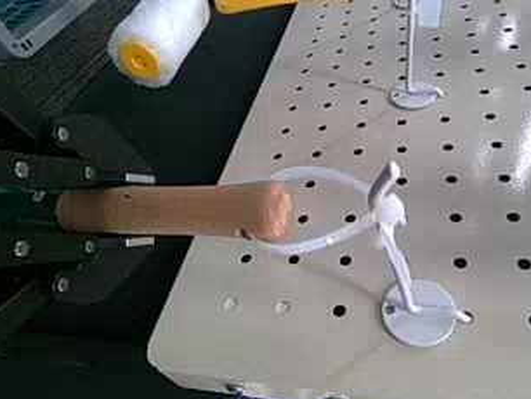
<question>is the wooden handle at [242, 210] thinner than 1 inch across
Yes or no?</question>
<answer>Yes</answer>
